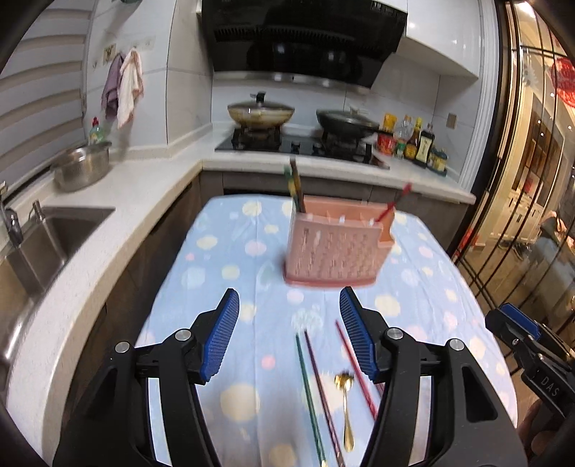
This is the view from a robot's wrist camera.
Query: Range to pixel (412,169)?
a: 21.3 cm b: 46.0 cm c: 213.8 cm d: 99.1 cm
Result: d
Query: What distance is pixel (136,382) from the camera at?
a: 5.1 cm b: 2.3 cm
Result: a
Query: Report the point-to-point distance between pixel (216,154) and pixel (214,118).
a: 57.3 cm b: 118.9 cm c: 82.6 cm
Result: a
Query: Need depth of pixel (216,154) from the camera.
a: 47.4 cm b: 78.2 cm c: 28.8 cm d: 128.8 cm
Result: b
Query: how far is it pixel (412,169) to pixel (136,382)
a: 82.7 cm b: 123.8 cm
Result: b
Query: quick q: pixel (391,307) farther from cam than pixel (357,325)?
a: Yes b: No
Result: a
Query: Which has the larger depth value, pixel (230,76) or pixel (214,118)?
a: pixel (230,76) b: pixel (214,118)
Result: b
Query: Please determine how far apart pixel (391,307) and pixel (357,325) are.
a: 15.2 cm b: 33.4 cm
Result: b
